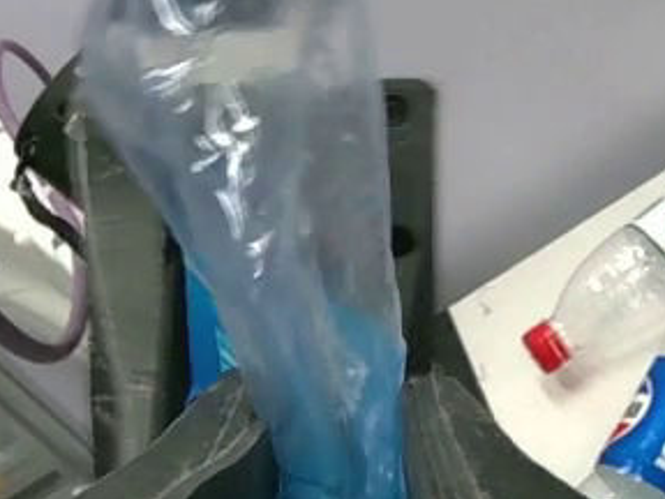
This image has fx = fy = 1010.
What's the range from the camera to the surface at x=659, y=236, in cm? 63.4 centimetres.
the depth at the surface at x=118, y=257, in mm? 216 millimetres.
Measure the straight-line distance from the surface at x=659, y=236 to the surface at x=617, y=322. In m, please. 0.061 metres.
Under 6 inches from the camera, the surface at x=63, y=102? No.
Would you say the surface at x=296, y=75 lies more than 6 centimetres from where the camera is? Yes.
